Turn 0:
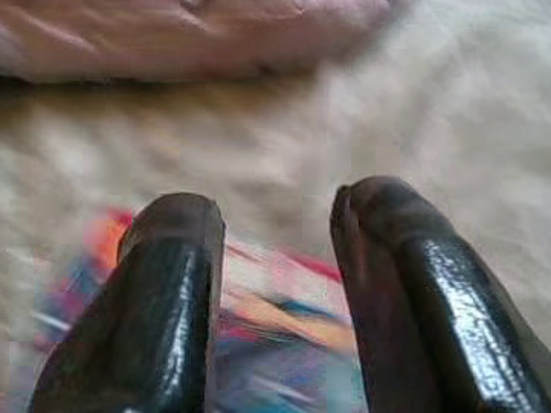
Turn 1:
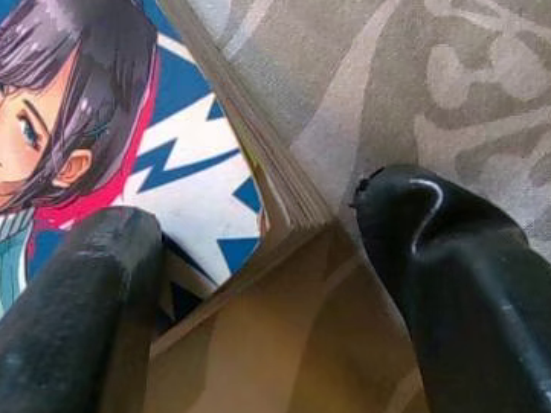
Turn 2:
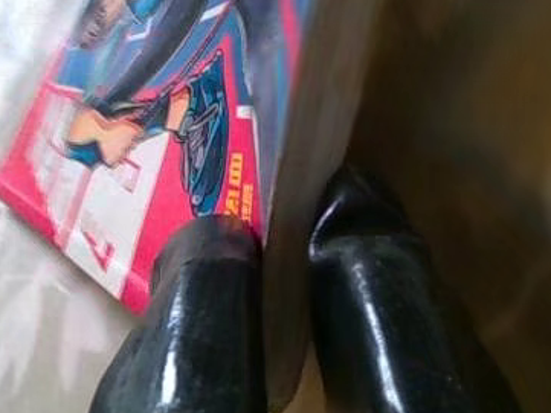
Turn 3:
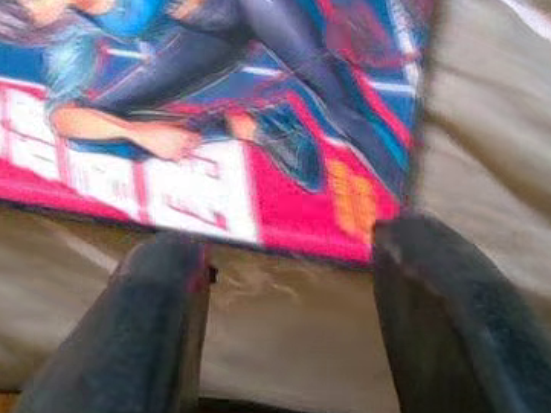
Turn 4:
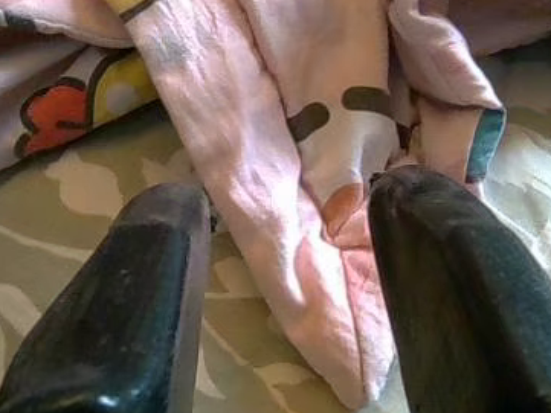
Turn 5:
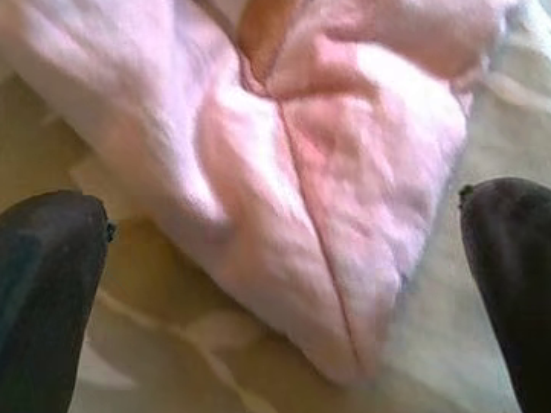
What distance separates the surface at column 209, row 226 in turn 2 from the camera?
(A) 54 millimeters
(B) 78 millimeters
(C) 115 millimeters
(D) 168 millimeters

(B)

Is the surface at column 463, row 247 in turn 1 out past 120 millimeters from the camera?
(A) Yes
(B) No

(B)

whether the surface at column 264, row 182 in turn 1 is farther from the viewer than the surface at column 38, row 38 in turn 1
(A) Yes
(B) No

(B)

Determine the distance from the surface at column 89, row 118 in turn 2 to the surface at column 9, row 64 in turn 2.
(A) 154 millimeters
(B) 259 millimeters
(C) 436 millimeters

(A)

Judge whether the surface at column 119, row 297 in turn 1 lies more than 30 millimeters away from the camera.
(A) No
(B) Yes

(B)

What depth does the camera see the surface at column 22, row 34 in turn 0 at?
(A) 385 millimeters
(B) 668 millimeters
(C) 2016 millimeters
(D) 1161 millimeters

(A)

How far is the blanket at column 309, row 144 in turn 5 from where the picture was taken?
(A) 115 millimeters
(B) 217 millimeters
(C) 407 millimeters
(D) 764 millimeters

(A)

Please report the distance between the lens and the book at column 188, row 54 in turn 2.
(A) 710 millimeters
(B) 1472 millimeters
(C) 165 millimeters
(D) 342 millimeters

(C)

